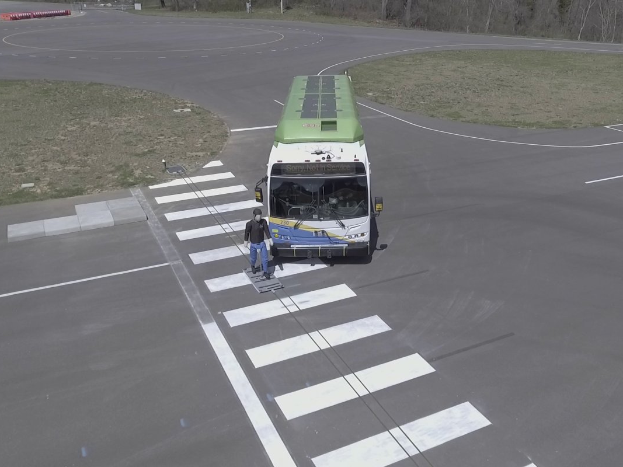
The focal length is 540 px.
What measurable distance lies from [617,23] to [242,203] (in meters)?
81.8

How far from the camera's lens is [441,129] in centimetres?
2804

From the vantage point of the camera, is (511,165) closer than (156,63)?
Yes

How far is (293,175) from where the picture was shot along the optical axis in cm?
1482

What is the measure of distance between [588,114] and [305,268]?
23485 millimetres

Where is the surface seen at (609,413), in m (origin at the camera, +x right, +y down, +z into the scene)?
(5.68, 3.43, 10.31)

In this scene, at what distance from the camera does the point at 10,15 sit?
2729 inches

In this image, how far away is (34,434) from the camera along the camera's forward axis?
10.1 metres

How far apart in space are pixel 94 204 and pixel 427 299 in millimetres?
12432

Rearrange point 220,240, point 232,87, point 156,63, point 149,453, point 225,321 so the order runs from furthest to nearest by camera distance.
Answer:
point 156,63
point 232,87
point 220,240
point 225,321
point 149,453

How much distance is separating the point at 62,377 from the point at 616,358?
12.0m

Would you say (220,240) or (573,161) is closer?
(220,240)

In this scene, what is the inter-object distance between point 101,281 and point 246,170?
9.46 meters

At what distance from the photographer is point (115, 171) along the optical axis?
22.7m

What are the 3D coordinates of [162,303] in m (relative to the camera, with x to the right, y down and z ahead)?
(-3.83, 1.81, 14.00)

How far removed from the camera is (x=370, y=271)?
1542cm

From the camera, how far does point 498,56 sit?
156 ft

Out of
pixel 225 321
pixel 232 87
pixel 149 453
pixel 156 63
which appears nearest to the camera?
pixel 149 453

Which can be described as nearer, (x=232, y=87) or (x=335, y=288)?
(x=335, y=288)

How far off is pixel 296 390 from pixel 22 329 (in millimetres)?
7023

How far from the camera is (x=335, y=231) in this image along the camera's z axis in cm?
1496

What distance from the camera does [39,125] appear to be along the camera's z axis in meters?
28.5

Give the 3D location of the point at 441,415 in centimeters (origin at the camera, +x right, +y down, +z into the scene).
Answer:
(247, 346, 1032)
